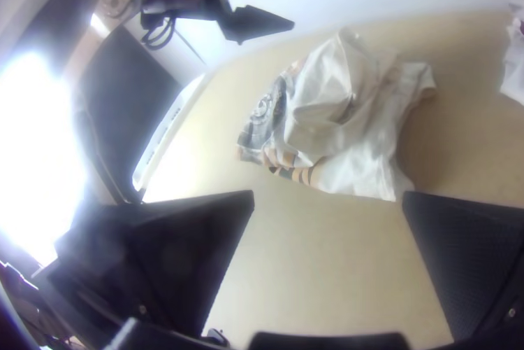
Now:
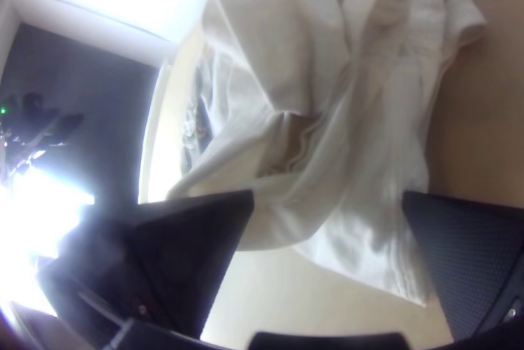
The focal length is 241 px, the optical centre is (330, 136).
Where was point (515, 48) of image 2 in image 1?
[449, 101]
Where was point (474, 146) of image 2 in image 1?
[421, 139]
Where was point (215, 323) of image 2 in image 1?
hidden
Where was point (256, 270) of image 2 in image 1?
[276, 213]
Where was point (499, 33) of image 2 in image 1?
[443, 94]
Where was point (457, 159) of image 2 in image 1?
[413, 144]
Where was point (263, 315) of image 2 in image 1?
[270, 249]
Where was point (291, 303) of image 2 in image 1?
[301, 232]
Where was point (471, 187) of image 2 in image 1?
[419, 155]
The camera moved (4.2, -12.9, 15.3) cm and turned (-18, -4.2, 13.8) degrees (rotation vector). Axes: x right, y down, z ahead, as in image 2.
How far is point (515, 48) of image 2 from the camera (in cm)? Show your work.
Same point in image 1: (449, 101)
Lens distortion: too large to triangulate
Estimated depth ≈ 12.0 cm
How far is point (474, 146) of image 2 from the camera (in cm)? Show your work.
Same point in image 1: (421, 139)
Lens distortion: too large to triangulate
Estimated depth ≈ 13.2 cm
